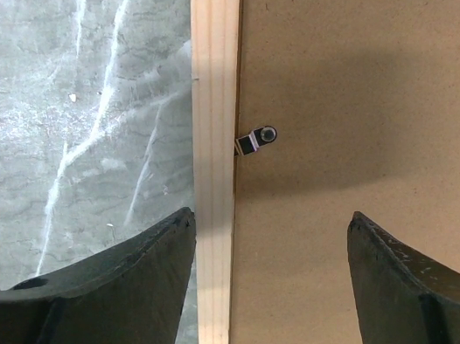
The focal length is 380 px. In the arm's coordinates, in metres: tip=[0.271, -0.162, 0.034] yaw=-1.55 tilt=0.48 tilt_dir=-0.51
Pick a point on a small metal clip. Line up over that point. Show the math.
Small metal clip: at (263, 135)
Where the gripper would land: (261, 190)
Gap right in the image ≈ 0.003 m
Gap up in the image ≈ 0.026 m
Image right, in the arm's axes = (cos(yaw), sin(yaw)) = (cos(-1.55), sin(-1.55)) = (0.021, -1.000)
Image up, in the arm's axes = (-sin(yaw), cos(yaw)) = (1.000, 0.021)
Move = gap right * image right + gap up * image up = 0.003 * (0.021, -1.000) + 0.026 * (1.000, 0.021) = (0.026, -0.002) m
Target = tip + move = (0.271, -0.162) + (0.026, -0.002) = (0.297, -0.164) m
Distance to move = sqrt(0.026^2 + (-0.002)^2) = 0.026 m
Lined up before the move (within 0.02 m)? 0.026 >= 0.02, so no
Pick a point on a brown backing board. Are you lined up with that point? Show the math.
Brown backing board: at (450, 79)
Where the gripper would land: (261, 190)
Gap right in the image ≈ 0.082 m
Gap up in the image ≈ 0.046 m
Image right, in the arm's axes = (cos(yaw), sin(yaw)) = (cos(-1.55), sin(-1.55)) = (0.021, -1.000)
Image up, in the arm's axes = (-sin(yaw), cos(yaw)) = (1.000, 0.021)
Move = gap right * image right + gap up * image up = 0.082 * (0.021, -1.000) + 0.046 * (1.000, 0.021) = (0.048, -0.081) m
Target = tip + move = (0.271, -0.162) + (0.048, -0.081) = (0.319, -0.243) m
Distance to move = sqrt(0.048^2 + (-0.081)^2) = 0.094 m
Lined up (within 0.02 m)? 0.094 >= 0.02, so no
